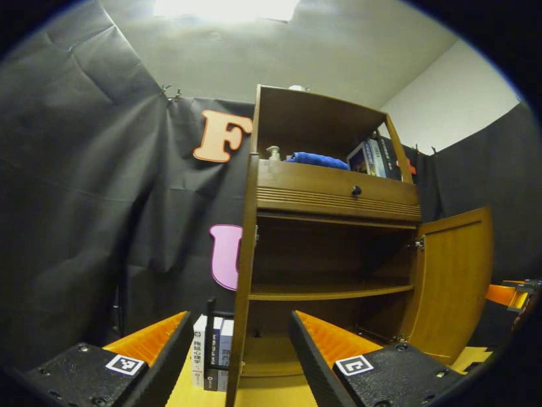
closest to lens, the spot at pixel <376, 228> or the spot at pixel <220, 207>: the spot at pixel <376, 228>
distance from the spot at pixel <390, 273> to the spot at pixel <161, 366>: 0.75 meters
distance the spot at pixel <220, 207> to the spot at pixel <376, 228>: 0.57 meters
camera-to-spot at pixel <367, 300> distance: 0.70 meters
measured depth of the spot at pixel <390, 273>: 0.61 meters
